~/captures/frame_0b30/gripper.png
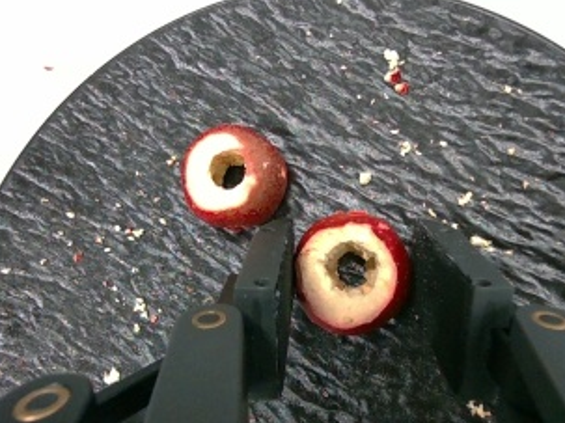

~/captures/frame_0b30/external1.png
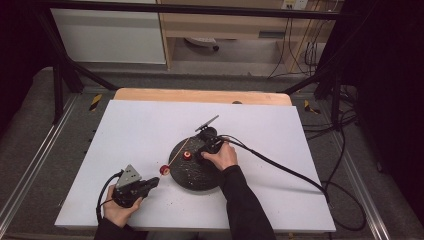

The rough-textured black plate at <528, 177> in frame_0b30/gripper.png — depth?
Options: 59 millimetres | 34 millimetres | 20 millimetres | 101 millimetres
101 millimetres

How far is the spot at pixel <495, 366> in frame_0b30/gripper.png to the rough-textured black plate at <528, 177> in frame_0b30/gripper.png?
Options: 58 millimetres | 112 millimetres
58 millimetres

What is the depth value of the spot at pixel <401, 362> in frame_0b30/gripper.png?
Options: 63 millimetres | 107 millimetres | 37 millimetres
107 millimetres

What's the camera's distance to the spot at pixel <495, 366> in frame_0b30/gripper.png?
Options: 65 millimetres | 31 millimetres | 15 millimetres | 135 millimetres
65 millimetres

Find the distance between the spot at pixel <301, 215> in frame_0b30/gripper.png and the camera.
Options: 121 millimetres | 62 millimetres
121 millimetres

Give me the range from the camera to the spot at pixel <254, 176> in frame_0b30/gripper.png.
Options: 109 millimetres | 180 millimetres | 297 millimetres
109 millimetres

